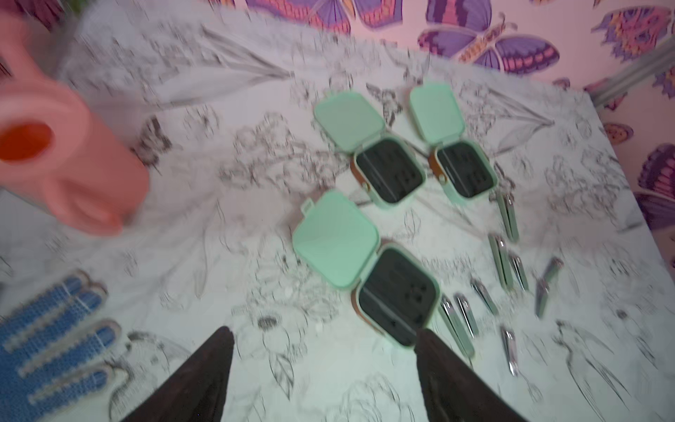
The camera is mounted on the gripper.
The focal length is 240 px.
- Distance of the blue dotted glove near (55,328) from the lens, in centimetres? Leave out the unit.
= 24.8
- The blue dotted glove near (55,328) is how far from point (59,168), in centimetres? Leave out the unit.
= 16.9
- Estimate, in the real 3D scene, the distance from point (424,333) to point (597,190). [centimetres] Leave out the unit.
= 70.3
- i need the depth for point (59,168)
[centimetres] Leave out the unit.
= 20.2
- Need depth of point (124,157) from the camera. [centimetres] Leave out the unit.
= 27.0
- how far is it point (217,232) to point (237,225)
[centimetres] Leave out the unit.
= 2.6
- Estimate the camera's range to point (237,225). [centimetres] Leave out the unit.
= 32.9
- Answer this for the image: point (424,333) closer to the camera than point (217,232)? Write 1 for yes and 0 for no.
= 1
